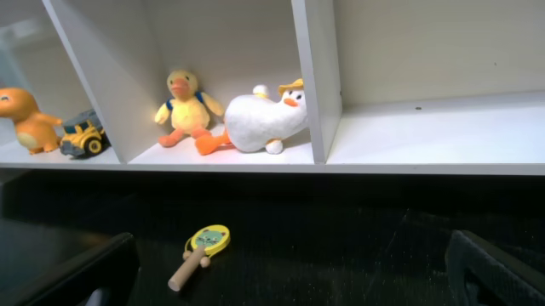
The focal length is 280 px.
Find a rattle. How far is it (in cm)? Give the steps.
Location: (210, 239)
Edges: (168, 285), (222, 225)
Span in pixels = √((222 - 168)² + (285 - 225)²) = 81 px
True span ≈ 9.6 cm
Depth = focal length · true span / span in pixels = 280 · 9.6 / 81 = 33.2 cm
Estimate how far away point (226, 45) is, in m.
0.47
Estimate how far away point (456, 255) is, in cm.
8.7
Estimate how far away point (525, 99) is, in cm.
37.1
